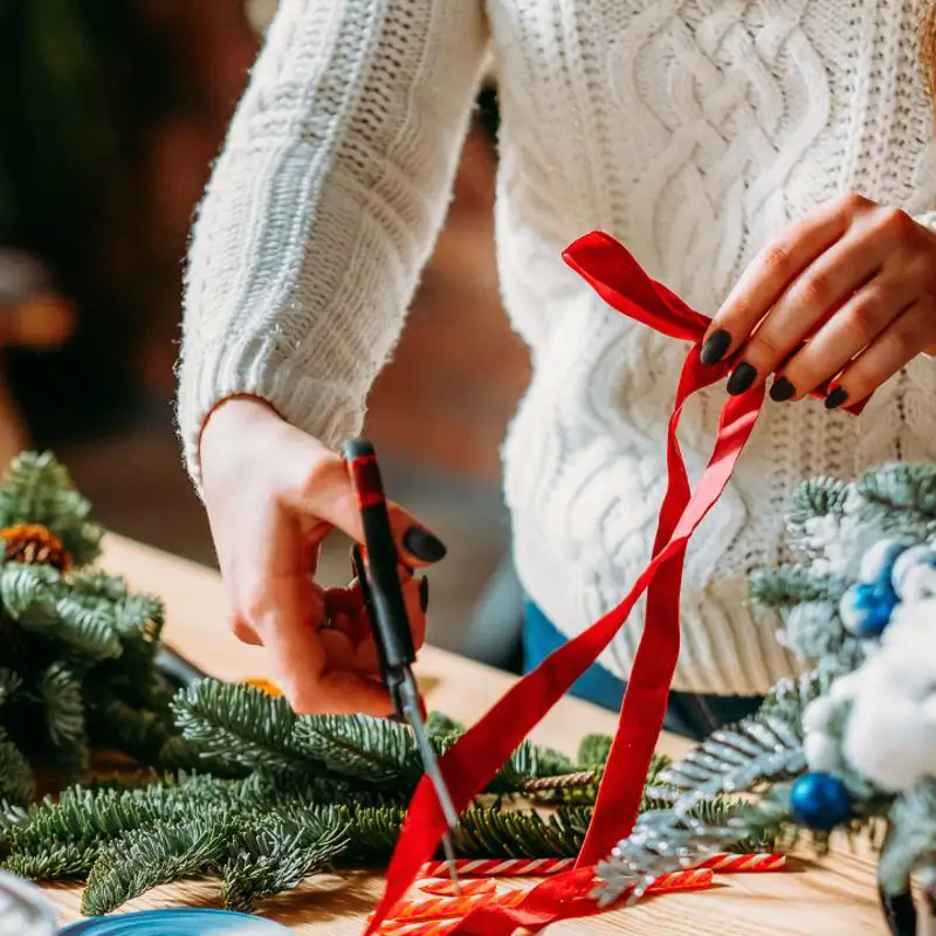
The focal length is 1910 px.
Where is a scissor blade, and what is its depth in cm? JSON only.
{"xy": [432, 773], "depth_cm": 82.2}
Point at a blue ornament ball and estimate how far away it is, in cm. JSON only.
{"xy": [820, 802], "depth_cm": 69.1}
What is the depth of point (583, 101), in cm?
112.2
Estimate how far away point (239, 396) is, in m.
0.941
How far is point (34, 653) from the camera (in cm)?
118.6
